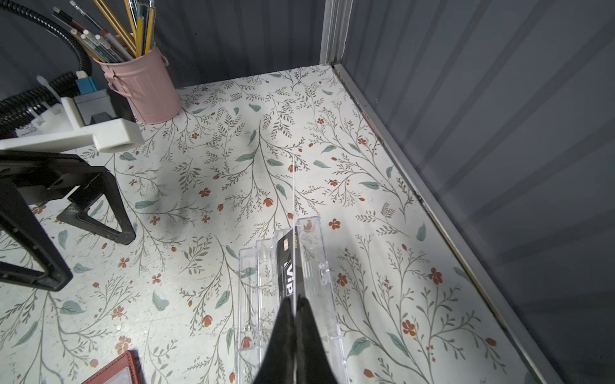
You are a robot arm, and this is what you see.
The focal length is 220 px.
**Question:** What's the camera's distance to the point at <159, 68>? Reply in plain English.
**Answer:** The point at <159, 68> appears at a camera distance of 14.9in.

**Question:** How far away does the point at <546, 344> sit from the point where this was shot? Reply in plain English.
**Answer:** The point at <546, 344> has a depth from the camera of 9.9in.

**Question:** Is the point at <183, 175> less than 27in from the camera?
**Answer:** Yes

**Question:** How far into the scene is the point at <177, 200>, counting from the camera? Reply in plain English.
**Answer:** The scene depth at the point at <177, 200> is 13.6in.

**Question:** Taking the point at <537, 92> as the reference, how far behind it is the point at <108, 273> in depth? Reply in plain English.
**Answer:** Measured from the camera, the point at <108, 273> sits behind the point at <537, 92> by 2.8in.

